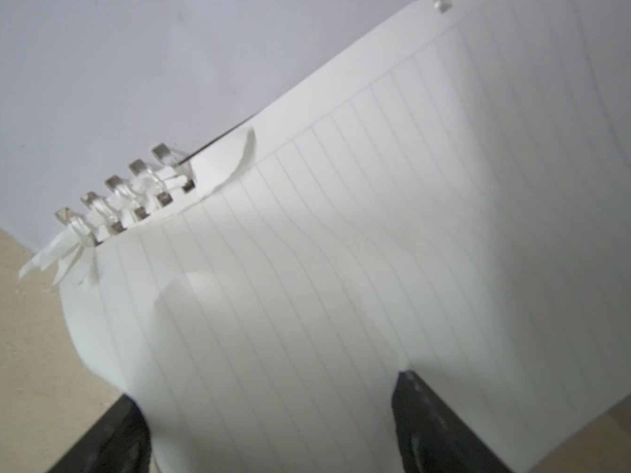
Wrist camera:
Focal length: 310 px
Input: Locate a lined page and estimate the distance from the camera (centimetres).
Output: (391, 243), 10cm
